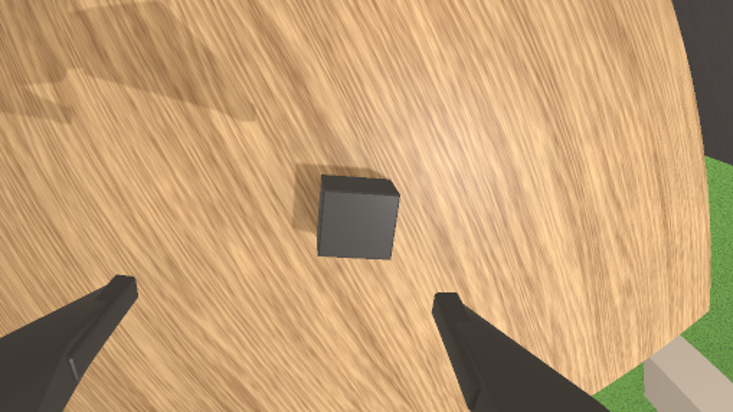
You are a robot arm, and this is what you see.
camera depth of the point at <661, 97> (centimetres) ... 25
camera depth of the point at <137, 369> (centimetres) ... 27
camera depth of the block located at <356, 218> (centimetres) ... 22
camera depth of the point at <503, 218> (centimetres) ... 26
camera depth of the point at <511, 202> (centimetres) ... 26
